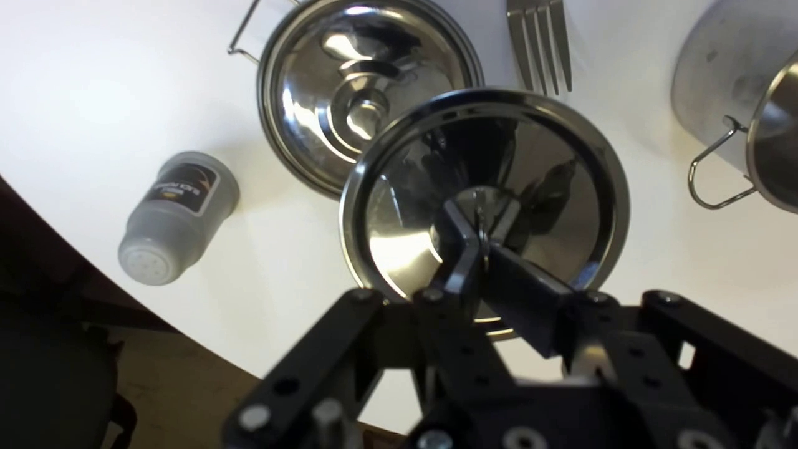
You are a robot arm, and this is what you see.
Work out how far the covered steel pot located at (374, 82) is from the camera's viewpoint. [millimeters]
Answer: approx. 192 mm
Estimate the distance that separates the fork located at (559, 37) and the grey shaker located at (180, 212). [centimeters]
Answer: approx. 20.3 cm
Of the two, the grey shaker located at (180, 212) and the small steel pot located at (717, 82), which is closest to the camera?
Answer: the small steel pot
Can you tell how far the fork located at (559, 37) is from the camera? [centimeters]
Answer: approx. 21.2 cm
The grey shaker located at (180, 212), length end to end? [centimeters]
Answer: approx. 7.5 cm
